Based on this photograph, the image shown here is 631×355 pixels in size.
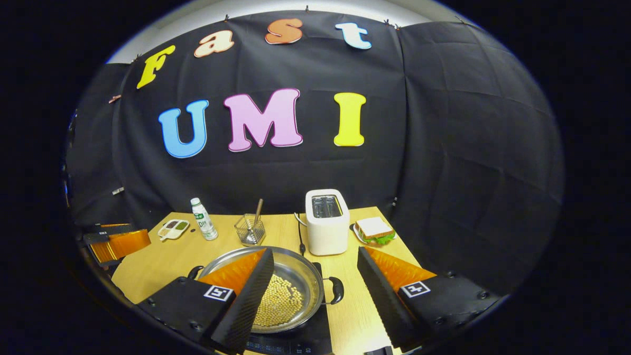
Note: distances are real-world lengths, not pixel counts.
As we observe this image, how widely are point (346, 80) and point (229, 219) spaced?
1.01 m

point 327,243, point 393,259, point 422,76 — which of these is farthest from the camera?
point 422,76

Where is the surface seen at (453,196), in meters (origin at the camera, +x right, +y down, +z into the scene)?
(0.694, 0.107, 0.641)

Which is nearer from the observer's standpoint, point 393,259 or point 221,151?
point 393,259

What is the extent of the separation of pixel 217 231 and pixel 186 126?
644 millimetres

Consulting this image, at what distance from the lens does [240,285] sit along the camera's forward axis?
0.251 feet

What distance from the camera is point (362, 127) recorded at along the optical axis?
0.83 meters

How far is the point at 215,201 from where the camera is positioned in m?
0.87

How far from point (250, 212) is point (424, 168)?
1.02 m

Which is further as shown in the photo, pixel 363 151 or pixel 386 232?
pixel 363 151

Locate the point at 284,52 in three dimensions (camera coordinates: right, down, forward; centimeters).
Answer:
(-16.4, -75.9, 65.4)

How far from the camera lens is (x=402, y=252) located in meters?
0.46

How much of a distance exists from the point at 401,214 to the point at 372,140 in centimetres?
56.2

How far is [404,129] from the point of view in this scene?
0.86 metres

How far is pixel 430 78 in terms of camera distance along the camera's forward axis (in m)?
0.62

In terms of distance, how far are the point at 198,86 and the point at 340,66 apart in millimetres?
779

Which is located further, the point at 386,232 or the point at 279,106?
the point at 279,106

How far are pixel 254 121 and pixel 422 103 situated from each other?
911 mm

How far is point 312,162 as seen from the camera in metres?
0.86

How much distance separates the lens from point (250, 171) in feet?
2.76

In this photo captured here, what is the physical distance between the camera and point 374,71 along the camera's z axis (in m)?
0.73

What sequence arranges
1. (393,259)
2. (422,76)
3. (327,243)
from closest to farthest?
(393,259), (327,243), (422,76)

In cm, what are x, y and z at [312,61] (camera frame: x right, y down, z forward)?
(-1.3, -68.8, 69.1)
